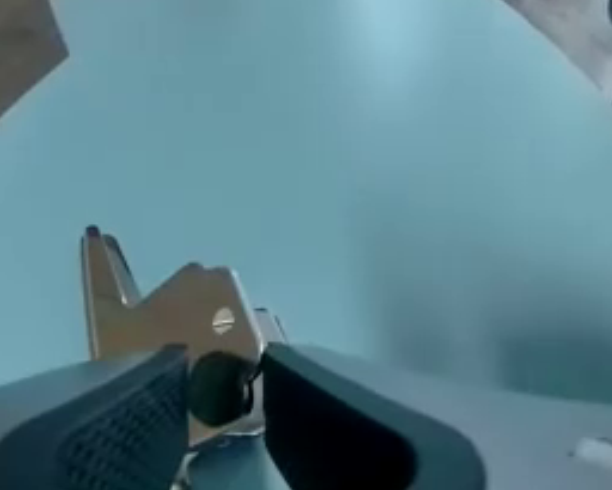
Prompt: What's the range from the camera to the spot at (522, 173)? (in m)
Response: 0.213 m.

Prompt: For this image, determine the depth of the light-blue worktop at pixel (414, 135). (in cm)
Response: 23.1 cm.

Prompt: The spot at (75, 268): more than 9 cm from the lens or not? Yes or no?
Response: Yes.

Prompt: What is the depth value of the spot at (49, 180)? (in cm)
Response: 19.5 cm.

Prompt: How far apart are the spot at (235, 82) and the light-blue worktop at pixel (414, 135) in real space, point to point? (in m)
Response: 0.145 m.

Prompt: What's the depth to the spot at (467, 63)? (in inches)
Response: 11.5 in.

